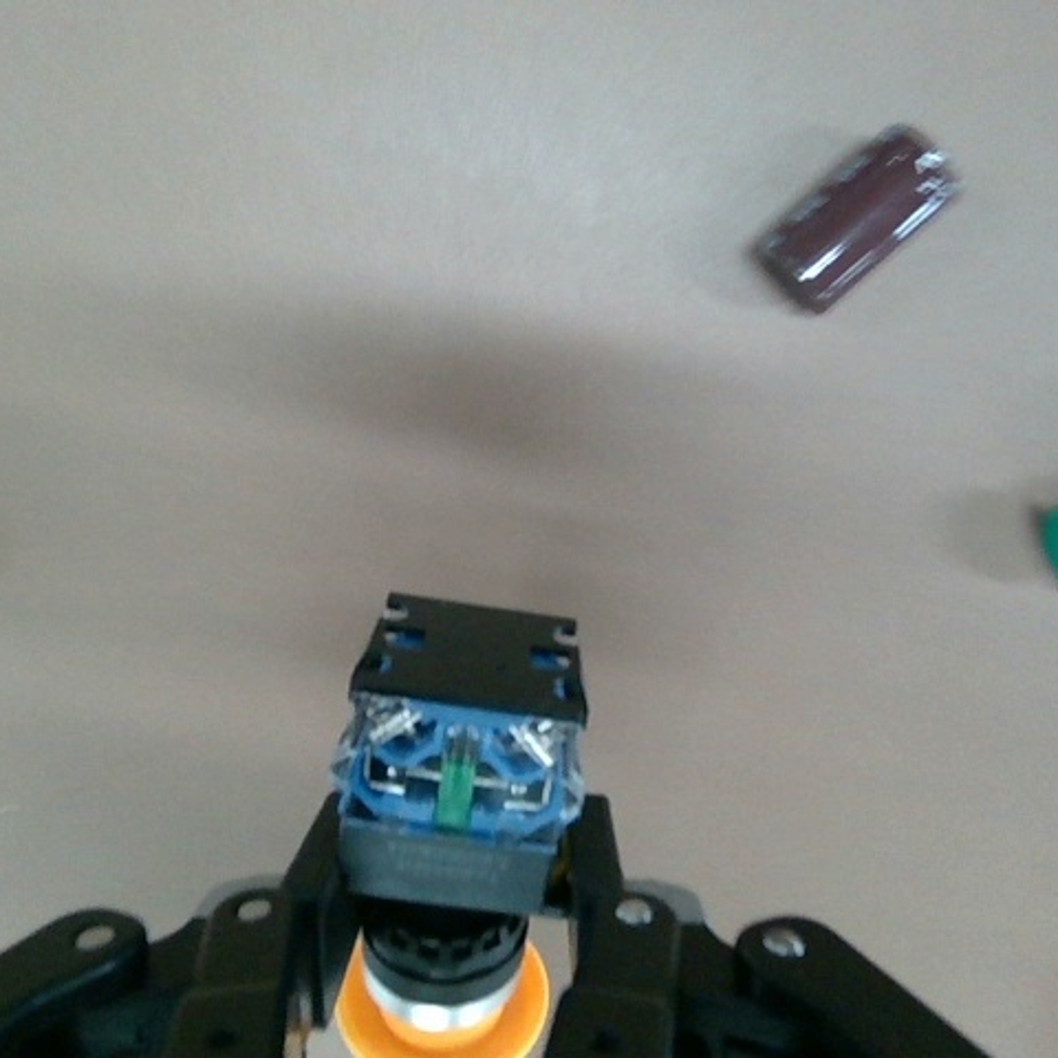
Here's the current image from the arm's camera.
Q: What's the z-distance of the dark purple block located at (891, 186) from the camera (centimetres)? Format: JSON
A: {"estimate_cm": 25}
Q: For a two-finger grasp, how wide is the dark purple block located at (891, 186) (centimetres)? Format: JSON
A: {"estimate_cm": 3}
